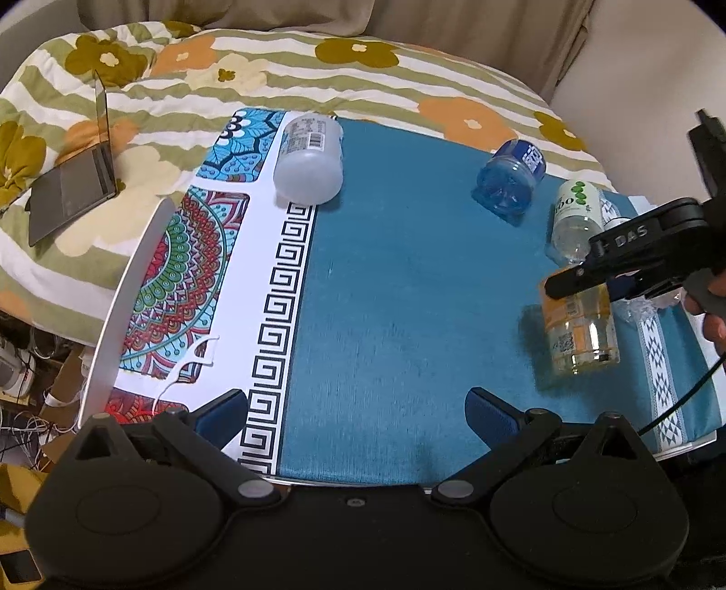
Question: Between the surface at (428, 317) and the surface at (487, 180), which is nearer the lens?
Answer: surface at (428, 317)

Question: Identify the one closer to the camera: the surface at (465, 521) or the surface at (457, 333).
Answer: surface at (465, 521)

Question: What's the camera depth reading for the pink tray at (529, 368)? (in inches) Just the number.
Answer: not found

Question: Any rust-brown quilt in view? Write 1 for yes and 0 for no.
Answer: 0

Question: Locate the blue mat and estimate the distance from the camera (inches).
Answer: (409, 282), 10.8 inches

Question: Can you measure the surface at (531, 263) to the floral quilt at (318, 64)? (in inches) Just the number.
Answer: 33.5

